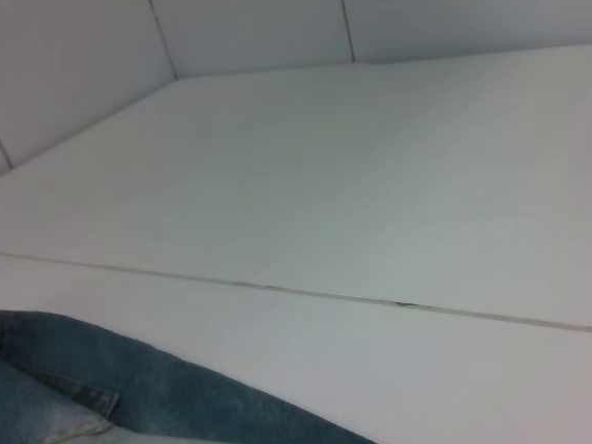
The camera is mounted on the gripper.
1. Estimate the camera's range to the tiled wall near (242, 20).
around 105.5 centimetres
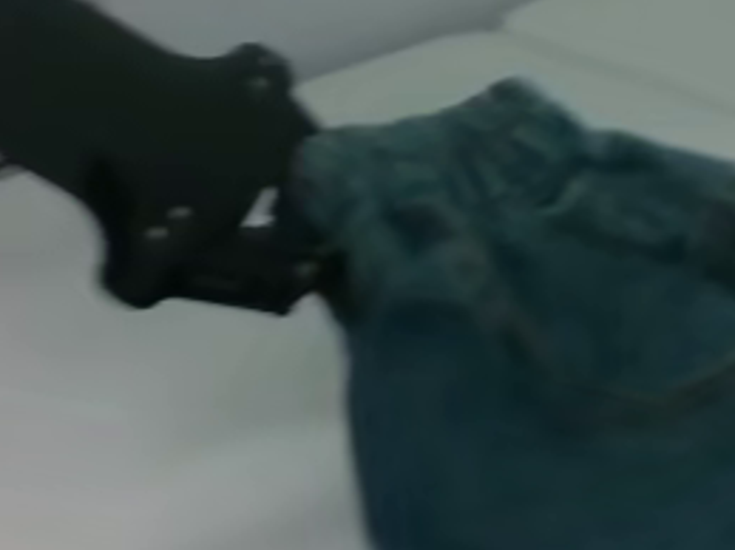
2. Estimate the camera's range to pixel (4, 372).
around 63.7 centimetres
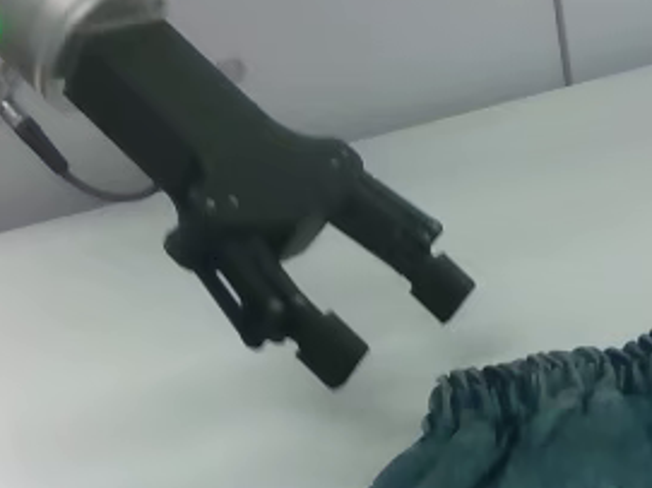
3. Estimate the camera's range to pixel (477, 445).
around 49.7 centimetres
